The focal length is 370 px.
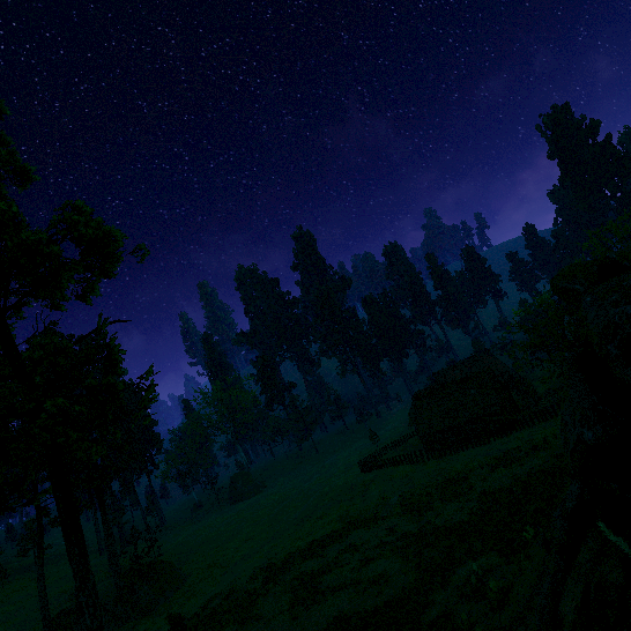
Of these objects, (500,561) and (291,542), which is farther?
(291,542)

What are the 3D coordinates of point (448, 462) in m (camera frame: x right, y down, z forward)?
(13.80, 15.50, 37.51)

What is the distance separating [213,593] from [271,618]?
13307 mm

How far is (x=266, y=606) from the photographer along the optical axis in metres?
25.2

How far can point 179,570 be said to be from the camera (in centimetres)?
4095

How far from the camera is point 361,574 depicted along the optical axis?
2266cm

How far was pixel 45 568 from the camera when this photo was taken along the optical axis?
68825mm

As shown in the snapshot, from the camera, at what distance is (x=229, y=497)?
74.4 metres

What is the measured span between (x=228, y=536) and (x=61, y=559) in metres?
44.6

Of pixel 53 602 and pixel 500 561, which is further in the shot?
pixel 53 602

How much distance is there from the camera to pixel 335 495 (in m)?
42.2

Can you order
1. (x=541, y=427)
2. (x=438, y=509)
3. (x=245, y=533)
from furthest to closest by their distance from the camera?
(x=245, y=533) > (x=541, y=427) > (x=438, y=509)

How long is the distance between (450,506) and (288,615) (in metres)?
14.0

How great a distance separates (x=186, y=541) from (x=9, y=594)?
2845 centimetres

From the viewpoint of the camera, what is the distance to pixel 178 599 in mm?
36028

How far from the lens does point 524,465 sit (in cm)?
2903

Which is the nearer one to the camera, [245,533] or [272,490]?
[245,533]

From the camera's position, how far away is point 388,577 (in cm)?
2047

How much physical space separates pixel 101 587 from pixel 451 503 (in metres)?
49.6

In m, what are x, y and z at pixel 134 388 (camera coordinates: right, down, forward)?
(-38.13, 16.36, 80.45)

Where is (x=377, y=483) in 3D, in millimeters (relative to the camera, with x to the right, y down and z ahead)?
(6673, 18209, 39094)

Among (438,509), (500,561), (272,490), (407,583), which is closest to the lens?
(500,561)

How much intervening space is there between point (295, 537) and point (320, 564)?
10.6m
